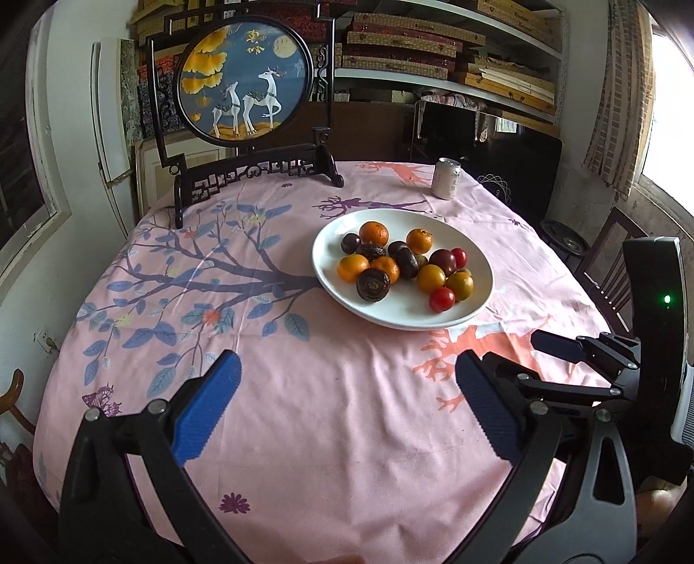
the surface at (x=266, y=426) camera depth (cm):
21
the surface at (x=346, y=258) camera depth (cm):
34
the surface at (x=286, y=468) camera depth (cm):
18
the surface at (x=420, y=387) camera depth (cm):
25
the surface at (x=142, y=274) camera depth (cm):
35
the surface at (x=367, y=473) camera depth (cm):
18
